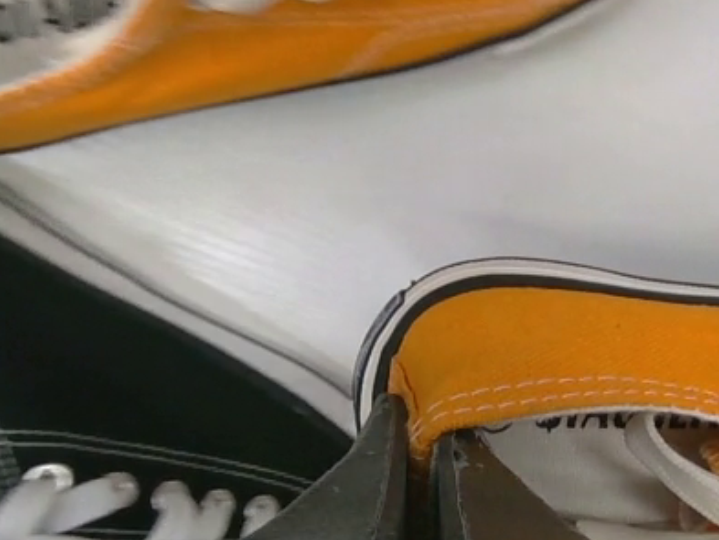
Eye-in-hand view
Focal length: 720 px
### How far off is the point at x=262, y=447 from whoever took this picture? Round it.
9 in

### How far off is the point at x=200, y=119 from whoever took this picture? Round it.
9 in

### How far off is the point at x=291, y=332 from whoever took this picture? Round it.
10 in

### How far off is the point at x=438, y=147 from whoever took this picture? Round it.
10 in

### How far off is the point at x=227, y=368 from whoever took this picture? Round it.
9 in

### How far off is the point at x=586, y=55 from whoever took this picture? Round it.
9 in

